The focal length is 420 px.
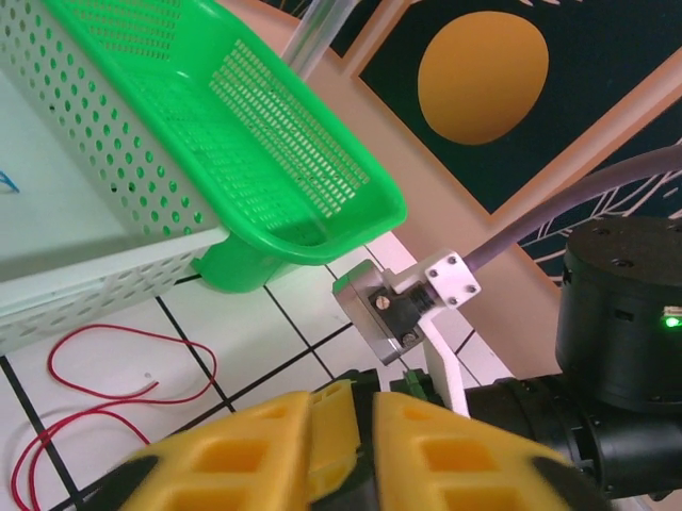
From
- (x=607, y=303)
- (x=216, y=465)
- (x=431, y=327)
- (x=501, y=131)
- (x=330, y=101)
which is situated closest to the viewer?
(x=216, y=465)

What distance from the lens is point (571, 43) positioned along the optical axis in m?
0.523

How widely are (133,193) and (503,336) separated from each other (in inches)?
21.21

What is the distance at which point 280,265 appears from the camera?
331 millimetres

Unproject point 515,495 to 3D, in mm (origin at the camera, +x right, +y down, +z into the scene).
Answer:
(24, 32, 56)

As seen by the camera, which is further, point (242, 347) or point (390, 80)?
point (390, 80)

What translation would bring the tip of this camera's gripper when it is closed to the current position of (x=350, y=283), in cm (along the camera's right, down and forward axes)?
(0.3, -2.3, 8.4)

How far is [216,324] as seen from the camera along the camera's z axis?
1.068 feet

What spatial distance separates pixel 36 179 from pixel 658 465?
15.78 inches

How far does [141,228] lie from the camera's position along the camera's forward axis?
314mm

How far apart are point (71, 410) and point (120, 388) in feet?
0.092

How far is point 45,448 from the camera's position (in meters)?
0.210

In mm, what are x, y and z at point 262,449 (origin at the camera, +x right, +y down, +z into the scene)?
(-13, 33, 72)

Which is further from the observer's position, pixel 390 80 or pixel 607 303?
pixel 390 80

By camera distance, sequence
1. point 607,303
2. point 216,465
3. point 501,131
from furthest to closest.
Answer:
1. point 501,131
2. point 607,303
3. point 216,465

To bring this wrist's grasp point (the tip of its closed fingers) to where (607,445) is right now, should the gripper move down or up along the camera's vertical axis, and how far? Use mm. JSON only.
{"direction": "down", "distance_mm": 42}

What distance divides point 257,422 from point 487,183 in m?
0.594

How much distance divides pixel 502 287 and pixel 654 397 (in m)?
0.480

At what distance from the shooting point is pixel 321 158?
0.497 metres

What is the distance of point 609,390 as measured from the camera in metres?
0.164

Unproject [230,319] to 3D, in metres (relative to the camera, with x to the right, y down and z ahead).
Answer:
(-0.086, 0.049, 0.336)

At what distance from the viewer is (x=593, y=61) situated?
1.690 ft

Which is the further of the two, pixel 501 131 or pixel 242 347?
pixel 501 131

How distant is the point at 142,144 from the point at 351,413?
231 mm

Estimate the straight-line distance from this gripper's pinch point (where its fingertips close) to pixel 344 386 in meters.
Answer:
0.143

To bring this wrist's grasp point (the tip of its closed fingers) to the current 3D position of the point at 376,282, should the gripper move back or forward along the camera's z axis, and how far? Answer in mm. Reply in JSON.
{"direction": "forward", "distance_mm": 81}

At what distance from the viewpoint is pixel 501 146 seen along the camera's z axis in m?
0.588
